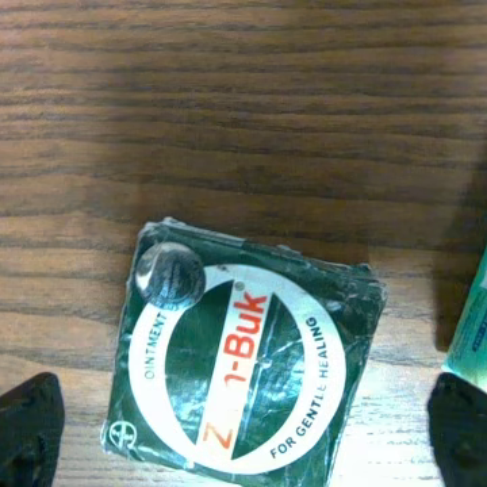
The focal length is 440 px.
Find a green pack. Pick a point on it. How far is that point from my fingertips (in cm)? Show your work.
Where the fingertips would meet: at (236, 399), depth ≈ 9.5 cm
Green pack: at (248, 318), depth ≈ 10.8 cm
Forward = object depth - fingertip depth = 10.8 - 9.5 = 1.3 cm
Right of the fingertips ≈ 0.3 cm
Down from the fingertips ≈ -1.5 cm
Total distance = √(forward² + right² + down²) = √(1.3² + 0.3² + (-1.5)²) = 2.0 cm
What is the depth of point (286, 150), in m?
0.126
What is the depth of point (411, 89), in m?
0.121
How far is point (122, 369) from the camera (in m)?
0.114
